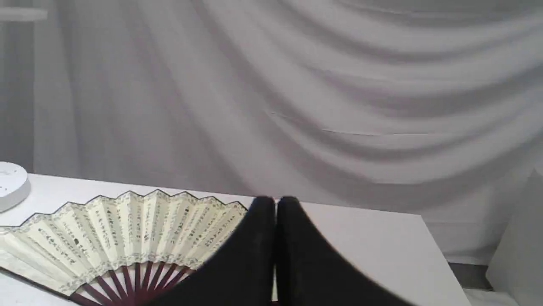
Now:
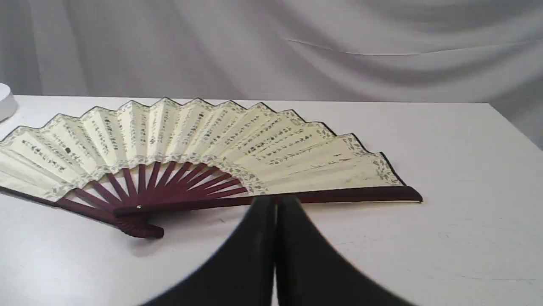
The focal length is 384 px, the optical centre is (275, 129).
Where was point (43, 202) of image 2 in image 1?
[58, 295]
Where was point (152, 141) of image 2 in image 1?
[145, 237]
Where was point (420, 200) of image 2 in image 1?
out of view
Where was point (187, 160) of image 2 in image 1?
[174, 262]
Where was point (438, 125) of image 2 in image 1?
[377, 236]
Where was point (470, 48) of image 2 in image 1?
[425, 134]
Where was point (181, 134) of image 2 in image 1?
[169, 232]
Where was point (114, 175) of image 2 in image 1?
[115, 271]
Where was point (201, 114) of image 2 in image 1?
[187, 209]
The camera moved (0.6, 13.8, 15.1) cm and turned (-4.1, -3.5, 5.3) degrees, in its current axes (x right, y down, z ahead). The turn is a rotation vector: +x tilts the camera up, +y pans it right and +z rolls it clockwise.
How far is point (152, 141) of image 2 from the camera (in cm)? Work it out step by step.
Same point in image 1: (145, 237)
Lens distortion: small
Corrected for the turn = (145, 237) rotated by (4.1, 3.5, -5.3) degrees = (182, 216)
Shift in y = 216 - 141 = 75 px
Pixels from centre = 216 - 129 = 87 px
Depth = (focal length * move down - pixels from centre * move ahead) / shift = (384 * 13.8 - 87 * 15.1) / 75 = (5299.2 - 1313.7) / 75 = 3985.5 / 75 = 53.1 cm
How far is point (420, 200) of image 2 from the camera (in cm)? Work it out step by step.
Same point in image 1: out of view, so can't triangulate
Depth by eye: about 43.4 cm
